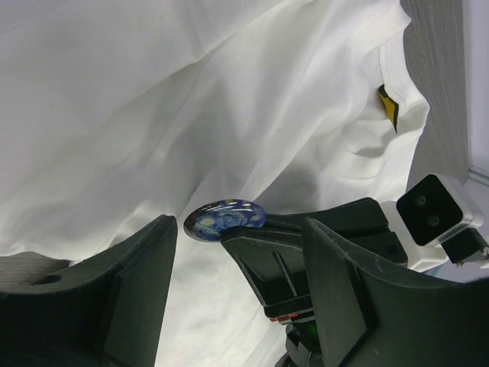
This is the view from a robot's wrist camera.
Prompt: The gripper needs to line up with the brooch; what side-to-side move does that take? Reply in plain English.
Response: I'd say 0.007 m to the left.

Prompt: The gripper needs to line up with the yellow neck label; what side-to-side move does that take? Reply in plain English.
Response: I'd say 0.145 m to the right.

Prompt: If the hand keeps moving straight where it points, how far until the fingertips are level with the yellow neck label? Reply in plain English.
Response: 0.163 m ahead.

